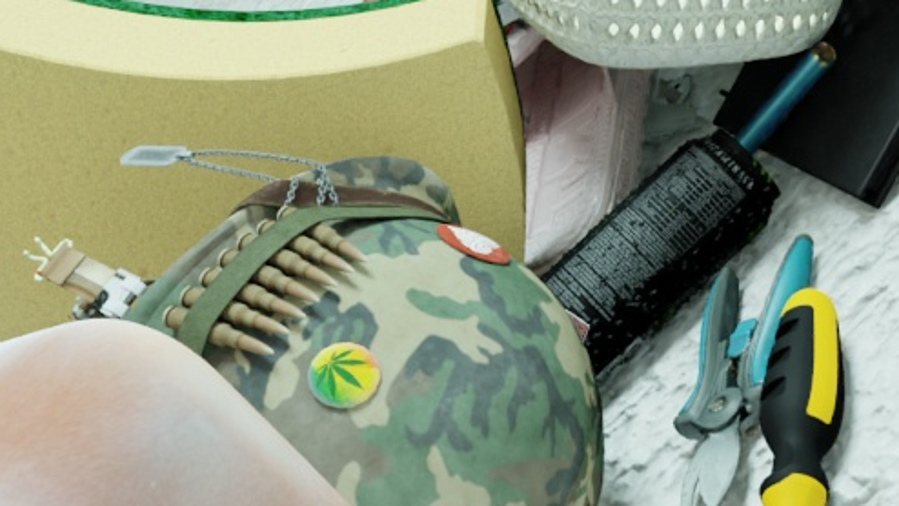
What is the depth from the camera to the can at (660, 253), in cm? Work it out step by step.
Edge pixels: (578, 322), (756, 159)
True size across the line of sight: about 10.7 cm
Size in the image = sqrt((756 - 578)^2 + (322 - 159)^2) = 241 px
Focal length: about 1670 px
Depth = focal length * true size / size in the image = 1670 * 10.7 / 241 = 74.1 cm
